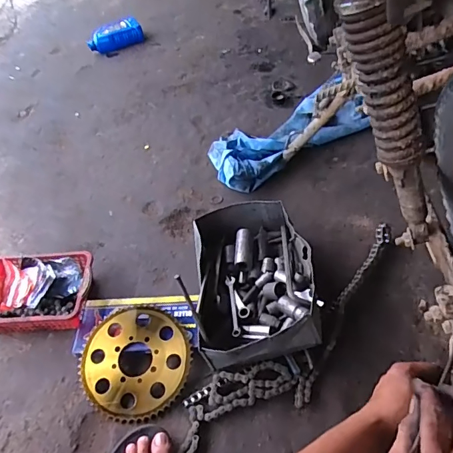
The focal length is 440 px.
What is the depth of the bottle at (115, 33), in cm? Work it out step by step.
Edge pixels: (87, 46), (142, 27)
Actual size ≈ 21.8 cm
Size in pixels = sqrt((142 - 87)^2 + (46 - 27)^2) = 58 px
Distance from the camera = focal length * actual size / size in pixels = 440 * 21.8 / 58 = 165.4 cm
